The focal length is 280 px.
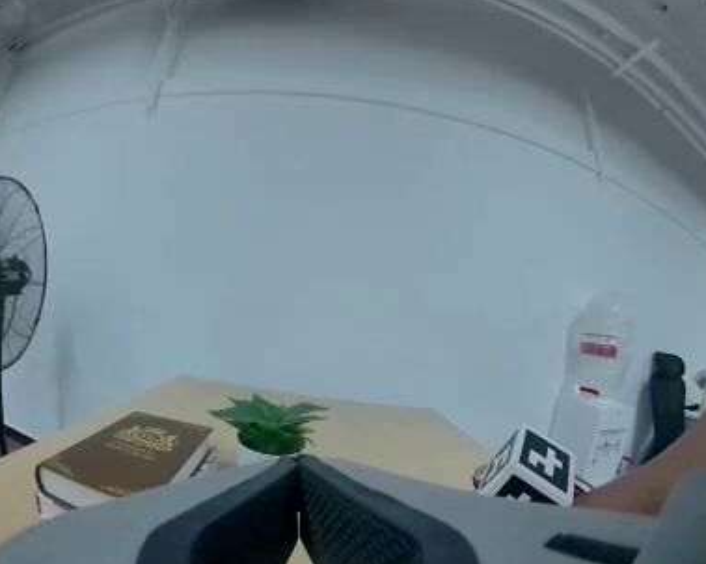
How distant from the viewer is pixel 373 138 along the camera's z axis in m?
1.28

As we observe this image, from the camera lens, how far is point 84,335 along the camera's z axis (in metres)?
0.93

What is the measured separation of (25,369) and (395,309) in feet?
6.42

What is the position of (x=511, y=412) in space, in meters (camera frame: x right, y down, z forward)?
(0.793, 0.600, 1.246)

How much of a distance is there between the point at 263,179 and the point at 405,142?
677mm

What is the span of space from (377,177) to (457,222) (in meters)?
0.41

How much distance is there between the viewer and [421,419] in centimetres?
90.7

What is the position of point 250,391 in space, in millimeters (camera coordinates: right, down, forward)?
(-340, 375, 862)

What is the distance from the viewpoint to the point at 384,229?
4.035ft

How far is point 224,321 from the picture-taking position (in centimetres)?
106.7

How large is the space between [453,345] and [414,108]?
3.741 feet

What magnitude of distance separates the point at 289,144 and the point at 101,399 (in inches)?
59.31

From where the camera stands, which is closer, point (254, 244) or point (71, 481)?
point (71, 481)

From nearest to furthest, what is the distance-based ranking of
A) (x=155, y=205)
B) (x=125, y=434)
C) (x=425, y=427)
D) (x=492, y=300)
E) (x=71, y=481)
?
1. (x=71, y=481)
2. (x=125, y=434)
3. (x=425, y=427)
4. (x=155, y=205)
5. (x=492, y=300)

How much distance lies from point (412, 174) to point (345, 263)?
0.53m

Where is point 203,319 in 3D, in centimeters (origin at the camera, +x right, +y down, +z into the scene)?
(-61.6, 14.8, 105.3)

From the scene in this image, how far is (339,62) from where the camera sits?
51.91 inches

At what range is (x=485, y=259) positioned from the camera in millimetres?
1301

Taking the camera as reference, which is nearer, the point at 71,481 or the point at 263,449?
the point at 71,481

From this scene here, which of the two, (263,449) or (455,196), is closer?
(263,449)

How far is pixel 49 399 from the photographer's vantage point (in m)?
0.83

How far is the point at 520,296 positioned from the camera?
1316 millimetres

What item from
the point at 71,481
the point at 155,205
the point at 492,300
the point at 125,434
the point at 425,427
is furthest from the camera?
the point at 492,300
